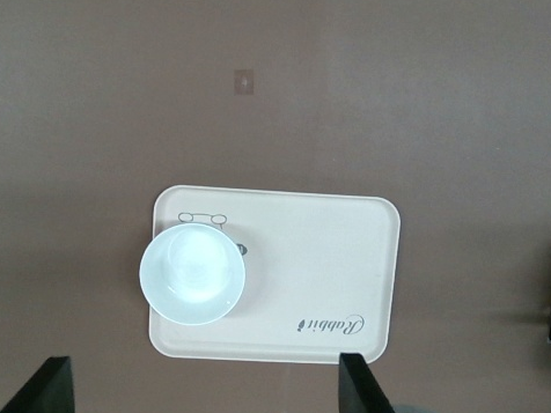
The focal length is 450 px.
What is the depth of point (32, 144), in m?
0.541
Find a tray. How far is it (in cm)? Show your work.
Location: (321, 251)
Edge pixels: (269, 360), (277, 193)
Apparent size = √((277 - 269)² + (360 - 193)²) = 167 px
Physical size ≈ 21.8 cm
Distance = focal length · physical size / apparent size = 450 · 21.8 / 167 = 58.7 cm
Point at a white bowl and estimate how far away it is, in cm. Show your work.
Location: (192, 268)
Edge pixels: (140, 274), (244, 274)
Apparent size = 244 - 140 = 104 px
Physical size ≈ 12.0 cm
Distance = focal length · physical size / apparent size = 450 · 12.0 / 104 = 51.9 cm
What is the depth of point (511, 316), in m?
0.588
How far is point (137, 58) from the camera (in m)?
0.533
